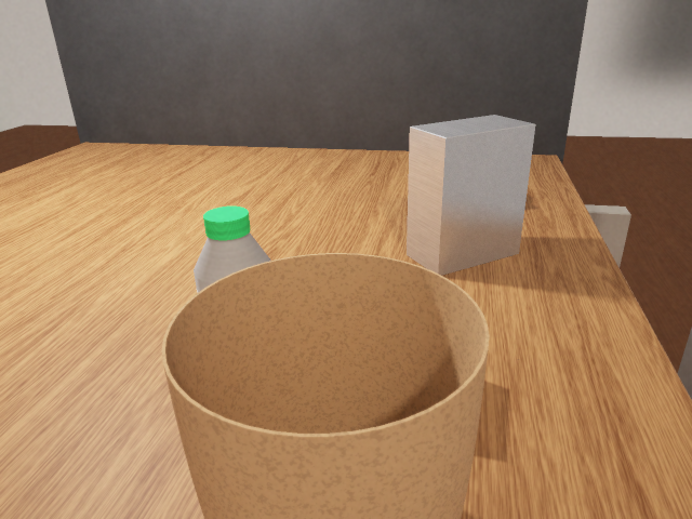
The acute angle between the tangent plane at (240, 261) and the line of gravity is 29°.
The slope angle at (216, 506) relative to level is 87°.
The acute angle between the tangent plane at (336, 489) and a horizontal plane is 89°.
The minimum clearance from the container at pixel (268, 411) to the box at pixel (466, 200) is 24.1 centimetres.
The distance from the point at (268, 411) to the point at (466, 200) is 30.5 centimetres.
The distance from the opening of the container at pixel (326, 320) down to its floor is 13.1 centimetres.
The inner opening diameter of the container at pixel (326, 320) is 12.8 centimetres.
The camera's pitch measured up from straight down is 64°.
